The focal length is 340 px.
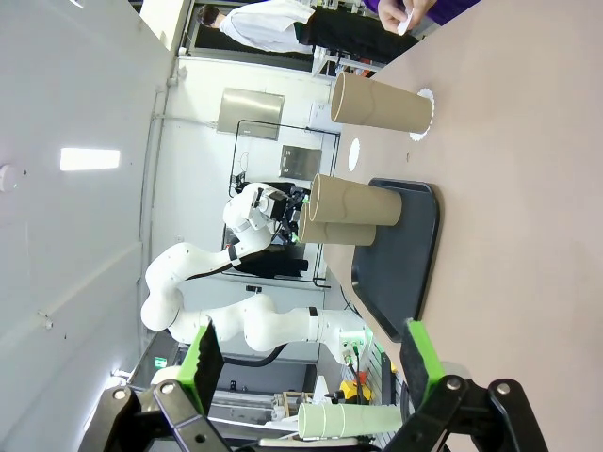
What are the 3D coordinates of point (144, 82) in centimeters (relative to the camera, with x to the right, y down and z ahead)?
(-182.9, -173.3, 330.1)

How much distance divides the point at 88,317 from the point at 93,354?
1.428 ft

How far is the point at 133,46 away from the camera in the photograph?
2777 mm

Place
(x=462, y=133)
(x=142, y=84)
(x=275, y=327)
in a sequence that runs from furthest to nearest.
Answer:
(x=142, y=84)
(x=275, y=327)
(x=462, y=133)

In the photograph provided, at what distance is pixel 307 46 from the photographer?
240.1 cm

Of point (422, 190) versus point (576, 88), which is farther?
point (422, 190)

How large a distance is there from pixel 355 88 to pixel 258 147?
392.1 cm

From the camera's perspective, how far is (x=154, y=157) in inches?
158.83

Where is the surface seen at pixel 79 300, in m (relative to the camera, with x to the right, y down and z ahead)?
(-2.031, 0.586, 2.556)

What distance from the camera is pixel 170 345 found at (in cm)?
449.6

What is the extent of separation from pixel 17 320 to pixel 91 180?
1433 millimetres

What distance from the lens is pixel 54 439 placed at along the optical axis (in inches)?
75.13

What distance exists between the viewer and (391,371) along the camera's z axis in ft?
2.72

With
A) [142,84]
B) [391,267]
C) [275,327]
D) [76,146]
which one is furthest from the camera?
[142,84]

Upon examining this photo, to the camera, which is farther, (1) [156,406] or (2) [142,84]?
(2) [142,84]

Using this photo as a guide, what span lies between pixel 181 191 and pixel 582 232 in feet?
14.59

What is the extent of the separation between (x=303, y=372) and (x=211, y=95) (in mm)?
4163

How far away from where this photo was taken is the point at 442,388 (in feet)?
0.30

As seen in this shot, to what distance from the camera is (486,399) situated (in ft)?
0.29

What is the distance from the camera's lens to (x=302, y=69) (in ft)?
13.65

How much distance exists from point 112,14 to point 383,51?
232.1 centimetres

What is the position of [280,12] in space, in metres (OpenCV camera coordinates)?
(-0.170, -1.454, 1.898)

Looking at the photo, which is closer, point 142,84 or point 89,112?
point 89,112
